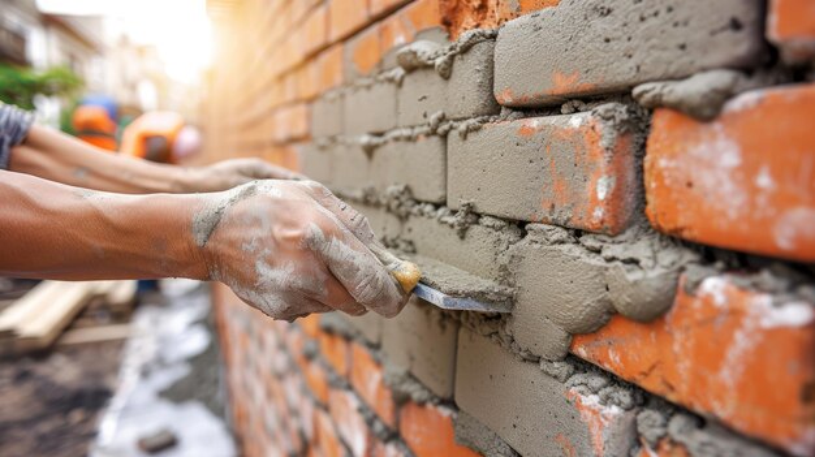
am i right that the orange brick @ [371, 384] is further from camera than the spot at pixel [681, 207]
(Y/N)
Y
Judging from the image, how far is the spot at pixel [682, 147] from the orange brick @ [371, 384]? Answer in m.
0.396 meters
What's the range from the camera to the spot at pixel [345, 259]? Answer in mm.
432 millimeters
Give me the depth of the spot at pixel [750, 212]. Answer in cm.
31.7 centimeters
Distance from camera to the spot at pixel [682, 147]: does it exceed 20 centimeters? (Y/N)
Y
